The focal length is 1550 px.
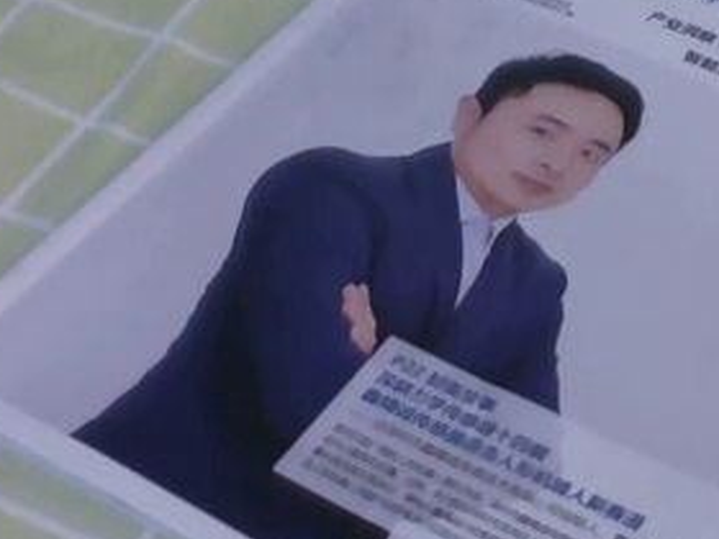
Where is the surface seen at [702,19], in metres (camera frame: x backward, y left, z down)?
(-0.490, -0.107, -0.078)

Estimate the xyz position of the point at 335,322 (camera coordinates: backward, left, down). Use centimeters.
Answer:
(-41.8, 0.7, 1.4)

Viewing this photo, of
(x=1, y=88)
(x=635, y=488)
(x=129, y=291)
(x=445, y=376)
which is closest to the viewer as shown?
(x=635, y=488)

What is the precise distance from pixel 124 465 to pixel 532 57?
0.183 m

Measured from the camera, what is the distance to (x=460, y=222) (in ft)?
1.442

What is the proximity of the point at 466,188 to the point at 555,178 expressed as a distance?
0.026 m

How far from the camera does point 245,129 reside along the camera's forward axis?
47.1 cm

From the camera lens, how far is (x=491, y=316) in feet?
1.364

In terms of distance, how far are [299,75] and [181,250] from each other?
0.251 ft

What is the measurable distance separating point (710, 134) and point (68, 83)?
19.4cm

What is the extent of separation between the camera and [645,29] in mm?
489

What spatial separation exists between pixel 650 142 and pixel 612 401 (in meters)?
0.096

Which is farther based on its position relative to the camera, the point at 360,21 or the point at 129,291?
the point at 360,21

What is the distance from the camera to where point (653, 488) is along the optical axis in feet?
1.230

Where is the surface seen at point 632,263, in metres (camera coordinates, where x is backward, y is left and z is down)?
(-0.425, -0.075, -0.002)

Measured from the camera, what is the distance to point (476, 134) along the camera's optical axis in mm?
463

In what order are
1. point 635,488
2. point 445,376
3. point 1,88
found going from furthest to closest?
point 1,88 → point 445,376 → point 635,488

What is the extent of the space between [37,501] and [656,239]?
7.02 inches

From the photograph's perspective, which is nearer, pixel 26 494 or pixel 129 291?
pixel 26 494

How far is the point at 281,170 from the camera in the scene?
45.8 centimetres

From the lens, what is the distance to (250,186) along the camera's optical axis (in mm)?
455

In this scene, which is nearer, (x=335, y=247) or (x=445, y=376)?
(x=445, y=376)

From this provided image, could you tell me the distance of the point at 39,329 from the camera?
1.399ft
